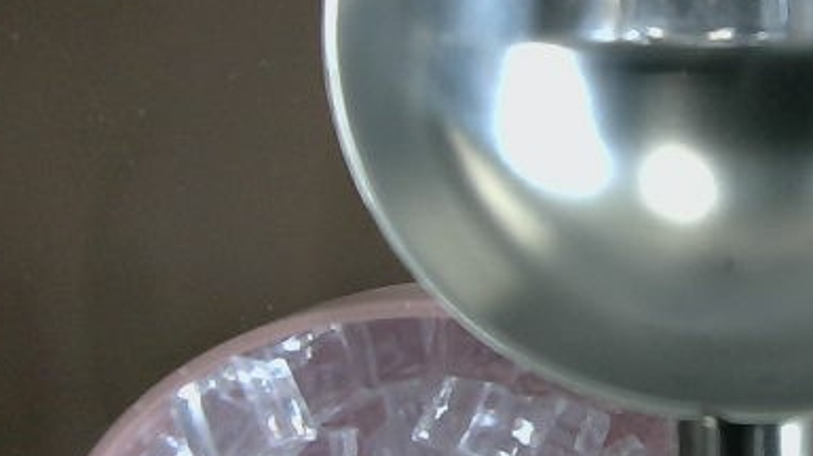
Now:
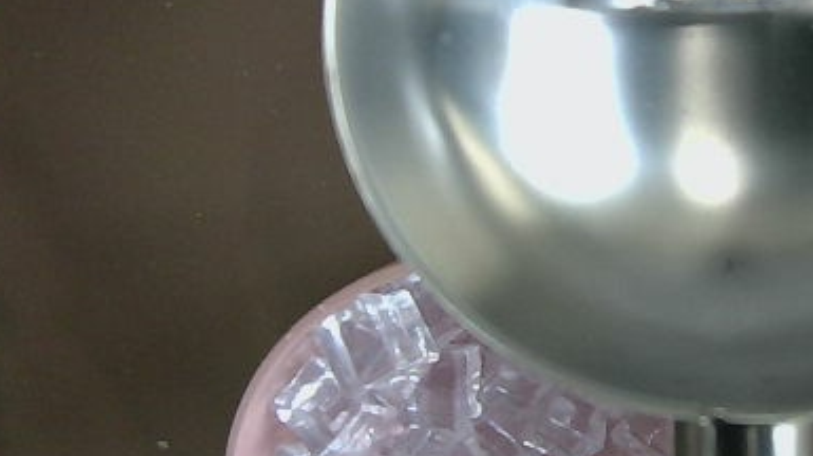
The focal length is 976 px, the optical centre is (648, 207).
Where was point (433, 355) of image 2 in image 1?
[311, 433]
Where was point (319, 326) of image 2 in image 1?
[176, 395]
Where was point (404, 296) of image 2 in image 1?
[279, 365]
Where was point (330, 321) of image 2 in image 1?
[189, 391]
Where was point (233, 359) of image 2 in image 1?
[54, 448]
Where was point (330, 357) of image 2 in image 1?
[187, 433]
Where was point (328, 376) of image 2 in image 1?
out of view
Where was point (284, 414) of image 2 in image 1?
out of view
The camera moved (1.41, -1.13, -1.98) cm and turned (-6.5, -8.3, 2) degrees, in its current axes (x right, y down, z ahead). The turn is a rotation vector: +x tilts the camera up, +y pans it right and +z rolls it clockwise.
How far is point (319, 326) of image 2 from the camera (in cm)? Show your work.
Same point in image 1: (176, 395)
Lens distortion: small
Corrected for the turn = (176, 395) rotated by (6.5, 8.3, -2) degrees = (350, 288)
Shift in y = 288 - 326 = -38 px
Pixels from centre = 288 - 207 = 81 px
Depth = (focal length · move down - pixels from centre · move ahead) / shift = (976 · (-1.13) - 81 · (-1.98)) / (-38) = (-1102.88 - (-160.38)) / (-38) = -942.5 / (-38) = 24.8 cm
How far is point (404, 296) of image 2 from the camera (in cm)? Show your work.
Same point in image 1: (279, 365)
Lens distortion: small
Corrected for the turn = (279, 365) rotated by (6.5, 8.3, -2) degrees = (440, 258)
Shift in y = 258 - 296 = -38 px
Pixels from centre = 258 - 207 = 51 px
Depth = (focal length · move down - pixels from centre · move ahead) / shift = (976 · (-1.13) - 51 · (-1.98)) / (-38) = (-1102.88 - (-100.98)) / (-38) = -1001.9 / (-38) = 26.4 cm
